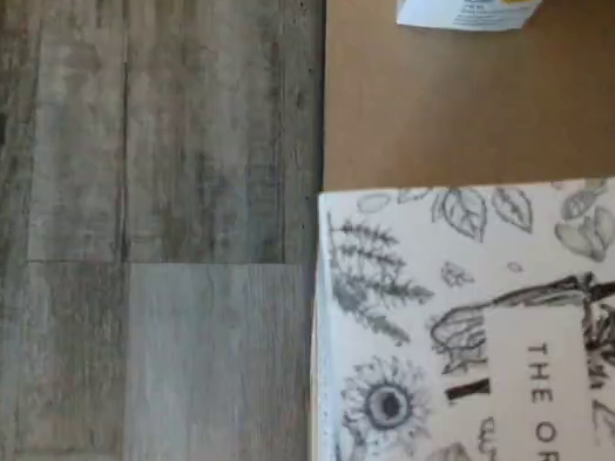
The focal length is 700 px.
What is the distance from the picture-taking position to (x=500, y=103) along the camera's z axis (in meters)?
0.320

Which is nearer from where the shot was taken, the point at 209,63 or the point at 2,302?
the point at 2,302

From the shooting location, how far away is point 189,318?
1.228 ft

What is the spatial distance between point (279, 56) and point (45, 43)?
0.426 ft

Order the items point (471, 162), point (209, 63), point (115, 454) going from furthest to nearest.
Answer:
1. point (209, 63)
2. point (115, 454)
3. point (471, 162)

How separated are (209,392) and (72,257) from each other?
0.102 m

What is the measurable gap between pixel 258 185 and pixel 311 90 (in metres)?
0.062

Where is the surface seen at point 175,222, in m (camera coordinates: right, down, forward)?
(-0.071, -0.004, 0.382)

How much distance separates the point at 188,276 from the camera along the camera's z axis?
378mm

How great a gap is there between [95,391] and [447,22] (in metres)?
0.250

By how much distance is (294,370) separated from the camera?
37.2 cm

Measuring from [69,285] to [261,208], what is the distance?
10.9 cm

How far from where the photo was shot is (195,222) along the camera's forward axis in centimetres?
38.3

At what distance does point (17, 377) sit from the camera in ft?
1.199

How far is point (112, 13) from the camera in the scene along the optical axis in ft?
1.313

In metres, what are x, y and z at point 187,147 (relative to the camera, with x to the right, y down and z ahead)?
(-0.066, -0.046, 0.390)

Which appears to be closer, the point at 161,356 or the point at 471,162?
the point at 471,162

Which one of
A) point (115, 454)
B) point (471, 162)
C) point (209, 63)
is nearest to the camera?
point (471, 162)

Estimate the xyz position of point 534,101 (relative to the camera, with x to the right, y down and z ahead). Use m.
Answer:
(0.103, -0.058, 0.321)

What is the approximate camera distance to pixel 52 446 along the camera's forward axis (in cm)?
36.1

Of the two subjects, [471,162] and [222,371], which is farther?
[222,371]

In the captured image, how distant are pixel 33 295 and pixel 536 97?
26.9 centimetres

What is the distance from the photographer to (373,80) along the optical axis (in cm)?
32.1
